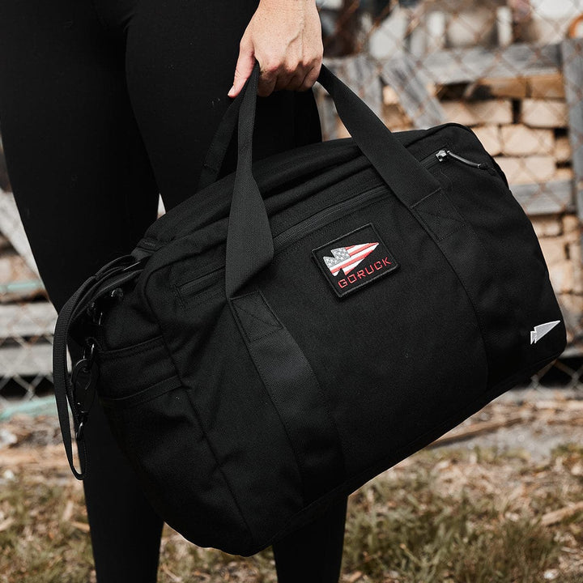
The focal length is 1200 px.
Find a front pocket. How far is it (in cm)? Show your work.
Position in the image: (281, 242)
Opposite edges: (180, 299), (385, 185)
Apparent size = sqrt((385 - 180)**2 + (299 - 185)**2) = 235 px
Actual size ~ 23.6 cm
Distance = focal length * actual size / apparent size = 1200 * 23.6 / 235 = 120.5 cm
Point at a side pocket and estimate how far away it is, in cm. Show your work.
Position in the image: (168, 446)
Opposite edges: (118, 351), (233, 553)
Apparent size = sqrt((233 - 118)**2 + (553 - 351)**2) = 232 px
Actual size ~ 22.7 cm
Distance = focal length * actual size / apparent size = 1200 * 22.7 / 232 = 117.4 cm
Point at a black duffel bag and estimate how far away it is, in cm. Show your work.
Position in the image: (308, 324)
Opposite edges: (70, 461), (515, 202)
Apparent size = sqrt((515 - 70)**2 + (461 - 202)**2) = 515 px
Actual size ~ 51.2 cm
Distance = focal length * actual size / apparent size = 1200 * 51.2 / 515 = 119.3 cm
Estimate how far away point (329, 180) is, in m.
1.257
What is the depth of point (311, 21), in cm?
120.7
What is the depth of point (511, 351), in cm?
127.5
